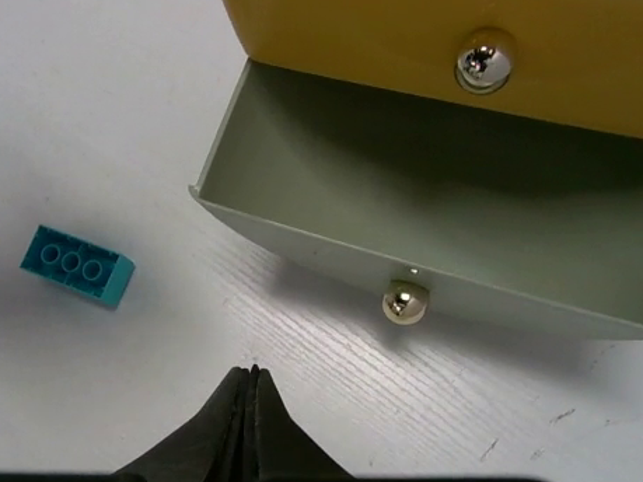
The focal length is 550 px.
The spot occupied by the drawer knob at <406, 304> is where the round knob at <485, 60> needs to end up; what move in the camera's left/right, up/down and forward/back directions gets it there?
Answer:
left by 1 cm; down by 9 cm; forward by 6 cm
Estimate the width of the round knob at <485, 60>: is it above 4 cm? Answer yes or no.
Answer:
no
